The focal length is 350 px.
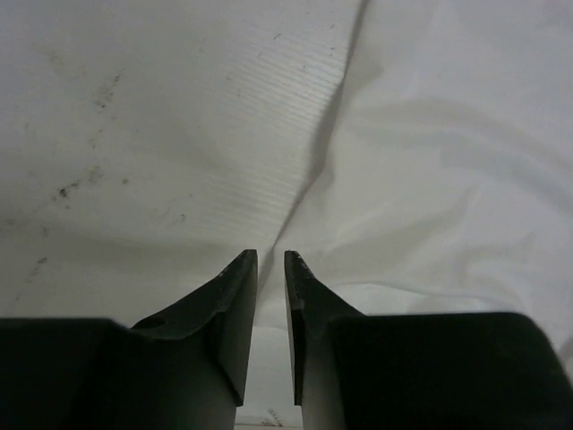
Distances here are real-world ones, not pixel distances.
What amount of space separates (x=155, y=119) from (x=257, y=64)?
0.181 ft

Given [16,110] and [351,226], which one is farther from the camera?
[351,226]

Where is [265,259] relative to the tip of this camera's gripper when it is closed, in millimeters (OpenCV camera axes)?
(-3, 5, 41)

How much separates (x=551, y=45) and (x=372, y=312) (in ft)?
0.648

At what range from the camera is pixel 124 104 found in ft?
0.510

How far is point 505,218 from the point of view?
23.3 centimetres

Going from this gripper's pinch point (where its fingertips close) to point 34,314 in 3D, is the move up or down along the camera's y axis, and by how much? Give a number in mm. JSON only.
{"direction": "down", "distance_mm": 28}

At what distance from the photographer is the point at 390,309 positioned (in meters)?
0.222

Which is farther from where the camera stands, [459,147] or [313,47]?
[459,147]

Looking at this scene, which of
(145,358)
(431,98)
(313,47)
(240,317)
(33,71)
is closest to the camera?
(145,358)

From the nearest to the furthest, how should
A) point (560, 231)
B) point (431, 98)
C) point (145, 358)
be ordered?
point (145, 358) → point (431, 98) → point (560, 231)

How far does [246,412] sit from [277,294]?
0.077 metres

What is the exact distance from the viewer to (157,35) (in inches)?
6.04

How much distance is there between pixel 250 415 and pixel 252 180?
14.1 centimetres

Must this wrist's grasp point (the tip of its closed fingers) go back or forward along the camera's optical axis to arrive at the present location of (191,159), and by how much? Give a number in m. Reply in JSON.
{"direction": "forward", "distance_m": 0.019}

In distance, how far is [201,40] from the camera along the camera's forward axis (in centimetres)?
15.9

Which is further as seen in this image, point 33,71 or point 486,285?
point 486,285

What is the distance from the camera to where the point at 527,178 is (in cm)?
23.1

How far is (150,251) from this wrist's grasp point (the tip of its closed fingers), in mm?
63

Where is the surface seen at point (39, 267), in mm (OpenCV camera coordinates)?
(-111, 22, 160)

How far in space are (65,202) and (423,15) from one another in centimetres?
20.4

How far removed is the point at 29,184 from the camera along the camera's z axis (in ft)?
0.498

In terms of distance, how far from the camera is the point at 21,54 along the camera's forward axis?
141mm

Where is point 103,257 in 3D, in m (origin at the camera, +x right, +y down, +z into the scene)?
(-0.085, 0.018, 0.167)

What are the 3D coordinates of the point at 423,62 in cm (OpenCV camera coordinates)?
(7.9, -8.7, 19.1)

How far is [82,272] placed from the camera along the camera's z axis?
166 millimetres

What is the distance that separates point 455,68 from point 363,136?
6.8cm
